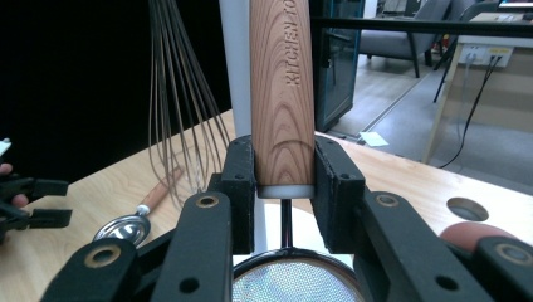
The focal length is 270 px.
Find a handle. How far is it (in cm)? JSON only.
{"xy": [280, 25], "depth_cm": 9.8}
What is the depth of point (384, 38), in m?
2.724
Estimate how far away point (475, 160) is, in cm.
159.2
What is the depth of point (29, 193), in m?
0.386
